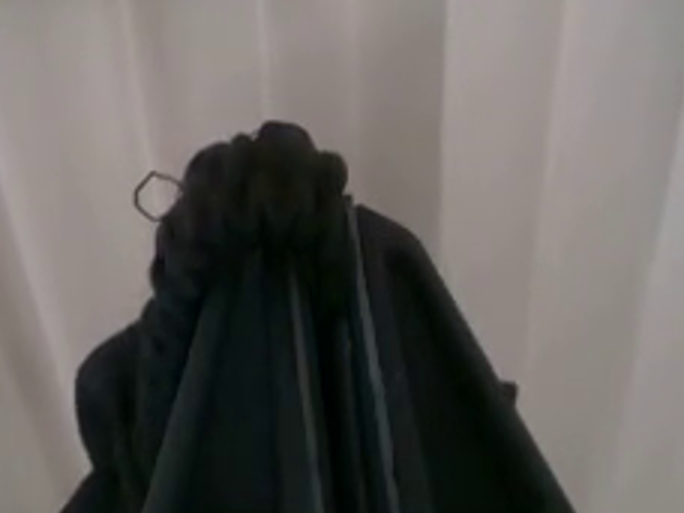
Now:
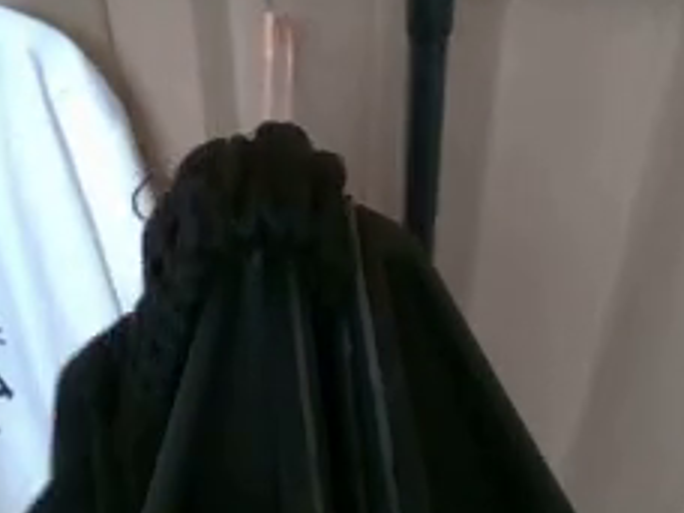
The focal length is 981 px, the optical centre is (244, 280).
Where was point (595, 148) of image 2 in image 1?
[98, 118]
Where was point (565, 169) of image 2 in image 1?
[77, 141]
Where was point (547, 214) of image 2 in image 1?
[78, 184]
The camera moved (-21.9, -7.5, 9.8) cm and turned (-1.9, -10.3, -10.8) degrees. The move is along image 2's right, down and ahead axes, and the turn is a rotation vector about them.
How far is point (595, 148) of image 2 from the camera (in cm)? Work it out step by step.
Match in image 1: (98, 118)
Lens distortion: small
Corrected for the turn = (98, 118) rotated by (1.9, 10.3, 10.8) degrees = (310, 78)
Disparity in x = 310 − 595 = -285 px
Pixels from centre = 310 − 244 = 66 px
Depth = (focal length × move right − pixels from centre × move ahead) / disparity = (981 × (-21.9) − 66 × 9.8) / (-285) = (-21483.9 − 646.8) / (-285) = -22130.7 / (-285) = 77.7 cm
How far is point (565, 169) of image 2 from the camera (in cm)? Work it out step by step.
Match in image 1: (77, 141)
Lens distortion: small
Corrected for the turn = (77, 141) rotated by (1.9, 10.3, 10.8) degrees = (285, 97)
Disparity in x = 285 − 565 = -280 px
Pixels from centre = 285 − 244 = 41 px
Depth = (focal length × move right − pixels from centre × move ahead) / disparity = (981 × (-21.9) − 41 × 9.8) / (-280) = (-21483.9 − 401.8) / (-280) = -21885.7 / (-280) = 78.2 cm
